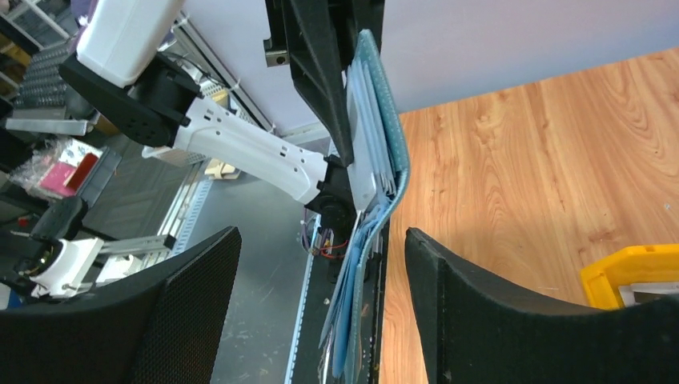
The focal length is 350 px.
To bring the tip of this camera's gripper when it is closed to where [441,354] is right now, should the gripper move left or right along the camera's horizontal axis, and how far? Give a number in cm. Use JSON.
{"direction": "right", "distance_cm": 3.6}

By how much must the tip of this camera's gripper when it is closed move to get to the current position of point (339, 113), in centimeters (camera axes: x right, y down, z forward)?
(0.7, -6.2, 4.0)

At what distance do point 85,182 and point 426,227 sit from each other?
352.2 cm

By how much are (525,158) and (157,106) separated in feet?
1.72

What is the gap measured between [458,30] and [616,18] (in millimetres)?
242

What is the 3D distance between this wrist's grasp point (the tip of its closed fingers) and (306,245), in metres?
0.48

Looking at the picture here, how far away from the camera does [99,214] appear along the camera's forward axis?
9.584ft

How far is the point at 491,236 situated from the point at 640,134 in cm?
25.4

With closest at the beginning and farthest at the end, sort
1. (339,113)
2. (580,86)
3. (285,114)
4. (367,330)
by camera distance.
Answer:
(339,113)
(367,330)
(580,86)
(285,114)

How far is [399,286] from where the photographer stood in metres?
0.51

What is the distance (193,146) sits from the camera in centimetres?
42.7

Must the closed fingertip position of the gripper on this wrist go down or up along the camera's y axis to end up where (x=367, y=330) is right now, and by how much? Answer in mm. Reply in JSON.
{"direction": "down", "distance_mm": 181}

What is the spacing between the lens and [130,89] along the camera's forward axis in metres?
0.37

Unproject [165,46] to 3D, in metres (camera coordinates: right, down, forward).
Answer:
(-0.338, -0.283, 0.675)

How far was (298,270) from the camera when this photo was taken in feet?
1.97

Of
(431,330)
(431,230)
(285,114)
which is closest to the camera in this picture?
(431,330)

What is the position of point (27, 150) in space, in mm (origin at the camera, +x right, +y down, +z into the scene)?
(-3116, -396, 3444)

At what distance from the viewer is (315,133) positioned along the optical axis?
0.82 m

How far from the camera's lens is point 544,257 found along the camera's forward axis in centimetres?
44.3

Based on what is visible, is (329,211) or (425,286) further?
(329,211)

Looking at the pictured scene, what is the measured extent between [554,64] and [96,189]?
3.65m

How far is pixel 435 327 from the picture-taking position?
10.3 centimetres

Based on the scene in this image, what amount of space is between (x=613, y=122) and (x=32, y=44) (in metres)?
4.72

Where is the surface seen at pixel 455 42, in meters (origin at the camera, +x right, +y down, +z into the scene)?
(0.216, -0.268, 0.621)

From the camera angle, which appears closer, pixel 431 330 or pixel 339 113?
pixel 431 330

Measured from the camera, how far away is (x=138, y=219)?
2.57 meters

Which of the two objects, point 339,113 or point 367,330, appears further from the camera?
point 367,330
